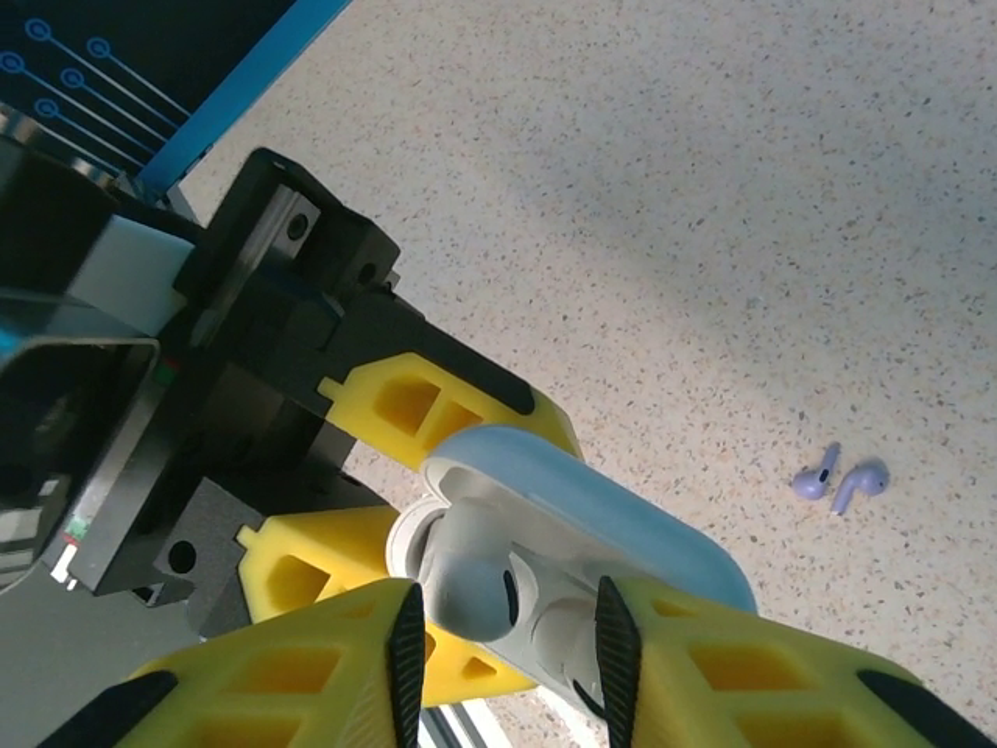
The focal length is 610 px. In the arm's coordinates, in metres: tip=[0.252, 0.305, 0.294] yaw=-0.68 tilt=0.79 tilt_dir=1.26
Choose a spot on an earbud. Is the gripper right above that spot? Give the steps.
Earbud: at (468, 580)
Where the gripper would land: (517, 604)
Error right in the image ≈ -0.008 m
Error up in the image ≈ 0.003 m
Image right, in the arm's axes = (cos(yaw), sin(yaw)) = (cos(-0.68), sin(-0.68)) = (0.778, -0.629)
Image up, in the arm's axes = (-sin(yaw), cos(yaw)) = (0.629, 0.778)
Move = error right × image right + error up × image up = -0.008 × (0.778, -0.629) + 0.003 × (0.629, 0.778) = (-0.004, 0.007) m
New position = tip + move = (0.252, 0.305) + (-0.004, 0.007) = (0.248, 0.312) m
Distance to move = √((-0.004)² + 0.007²) = 0.008 m
Lined up (within 0.02 m)? 0.008 < 0.02, so yes
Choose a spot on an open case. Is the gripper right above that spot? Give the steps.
Open case: at (625, 521)
Where the gripper would land: (517, 604)
Error right in the image ≈ 0.018 m
Error up in the image ≈ 0.012 m
Image right, in the arm's axes = (cos(yaw), sin(yaw)) = (cos(-0.68), sin(-0.68)) = (0.778, -0.629)
Image up, in the arm's axes = (-sin(yaw), cos(yaw)) = (0.629, 0.778)
Move = error right × image right + error up × image up = 0.018 × (0.778, -0.629) + 0.012 × (0.629, 0.778) = (0.022, -0.002) m
New position = tip + move = (0.252, 0.305) + (0.022, -0.002) = (0.274, 0.303) m
Distance to move = √(0.022² + (-0.002)²) = 0.022 m
Lined up (within 0.02 m)? 0.022 ≥ 0.02, so no
